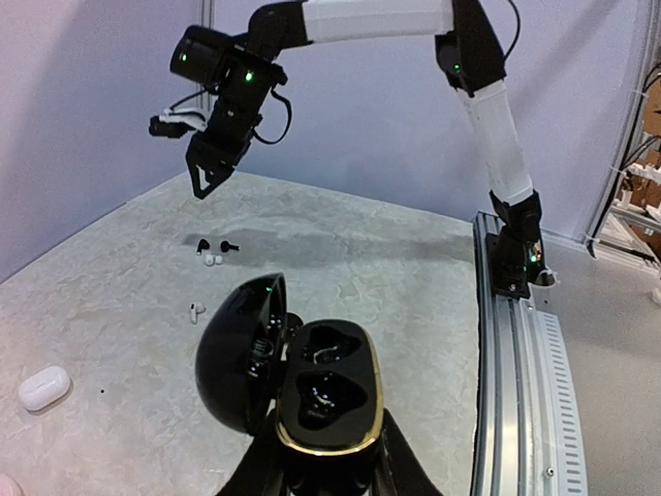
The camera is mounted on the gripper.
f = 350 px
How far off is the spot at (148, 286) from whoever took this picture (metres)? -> About 0.456 metres.
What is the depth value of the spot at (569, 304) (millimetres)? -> Its depth is about 498 millimetres.
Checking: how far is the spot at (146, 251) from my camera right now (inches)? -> 20.7 inches, roughly.
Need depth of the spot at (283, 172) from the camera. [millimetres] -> The depth is 892 millimetres.
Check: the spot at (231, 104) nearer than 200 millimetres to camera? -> no
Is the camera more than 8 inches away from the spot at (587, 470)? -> yes
